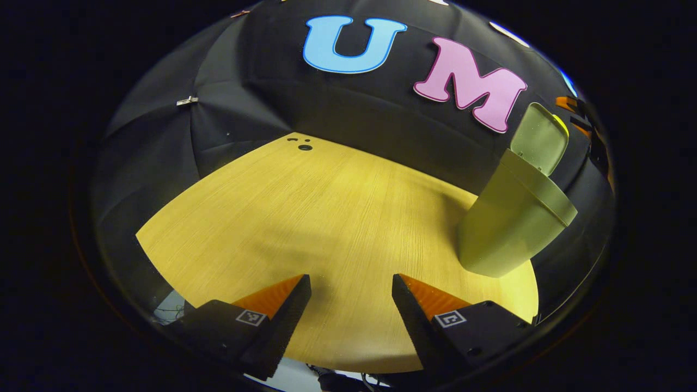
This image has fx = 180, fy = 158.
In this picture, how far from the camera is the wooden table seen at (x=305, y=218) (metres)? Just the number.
0.356
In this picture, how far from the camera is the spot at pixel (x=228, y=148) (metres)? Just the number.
0.628
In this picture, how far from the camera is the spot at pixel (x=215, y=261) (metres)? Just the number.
0.216
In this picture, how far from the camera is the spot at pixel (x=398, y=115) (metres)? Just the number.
0.519
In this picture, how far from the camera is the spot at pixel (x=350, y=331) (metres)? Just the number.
0.188
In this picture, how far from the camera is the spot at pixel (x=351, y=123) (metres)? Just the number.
0.599
